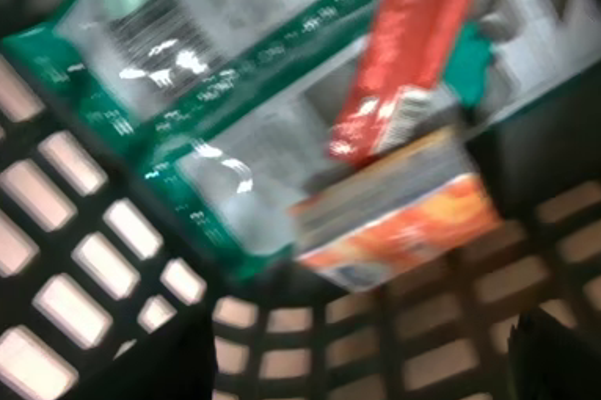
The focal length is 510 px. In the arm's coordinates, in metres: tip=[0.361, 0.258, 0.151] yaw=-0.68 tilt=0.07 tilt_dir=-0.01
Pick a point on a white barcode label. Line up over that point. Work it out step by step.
White barcode label: pixel (411, 109)
Going straight down, the gripper lands at: (340, 120)
Error right in the picture ≈ 0.027 m
Error up in the picture ≈ 0.006 m
Picture right, in the arm's axes = (cos(yaw), sin(yaw)) = (cos(-0.68), sin(-0.68)) = (0.778, -0.629)
Picture up, in the arm's axes = (-sin(yaw), cos(yaw)) = (0.629, 0.778)
Move = error right × picture right + error up × picture up = 0.027 × (0.778, -0.629) + 0.006 × (0.629, 0.778) = (0.025, -0.012) m
New position = tip + move = (0.361, 0.258) + (0.025, -0.012) = (0.386, 0.246) m
Length of the move = √(0.025² + (-0.012)²) = 0.028 m
Lined up to begin with (within 0.02 m)? 0.028 ≥ 0.02, so no
